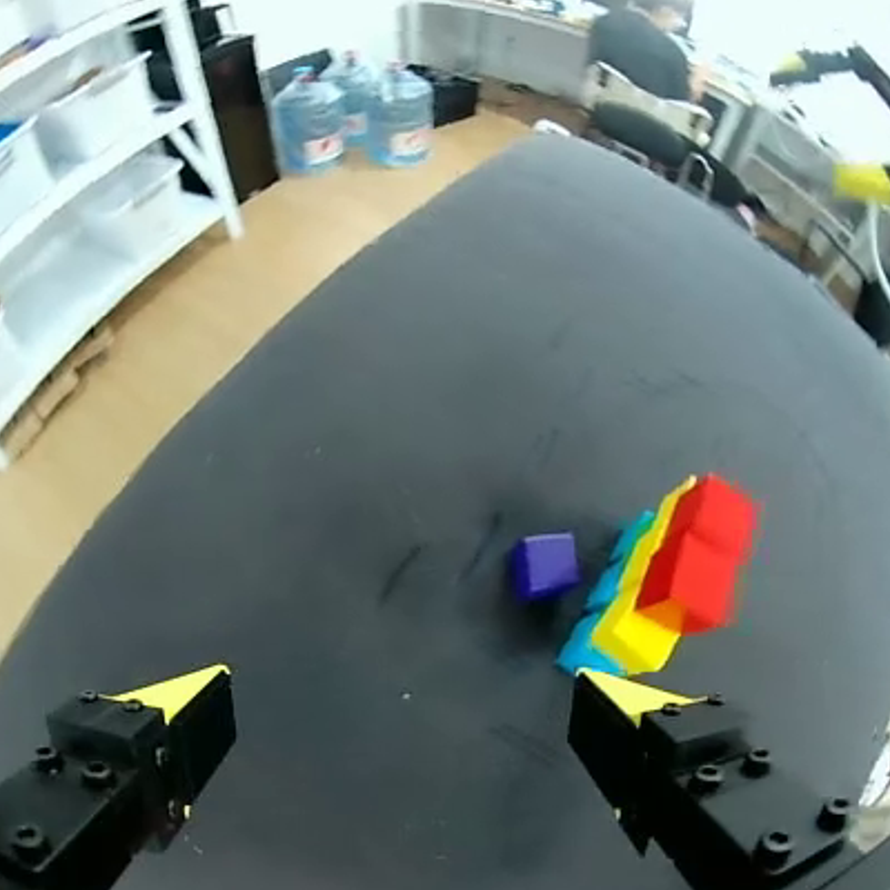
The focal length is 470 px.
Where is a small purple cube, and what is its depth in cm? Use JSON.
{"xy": [544, 559], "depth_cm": 24.6}
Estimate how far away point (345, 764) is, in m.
0.23
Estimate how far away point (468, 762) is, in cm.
23.5
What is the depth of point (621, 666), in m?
0.19
